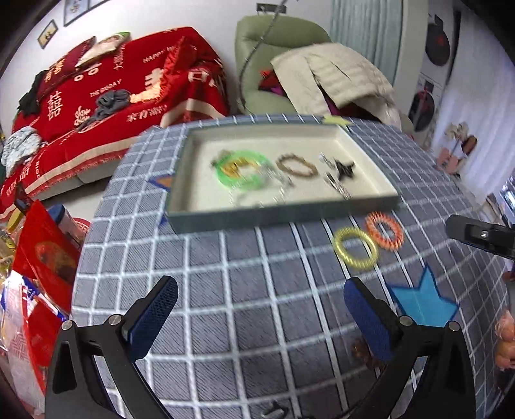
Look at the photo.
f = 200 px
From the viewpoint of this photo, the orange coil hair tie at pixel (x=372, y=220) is twenty-two centimetres away.
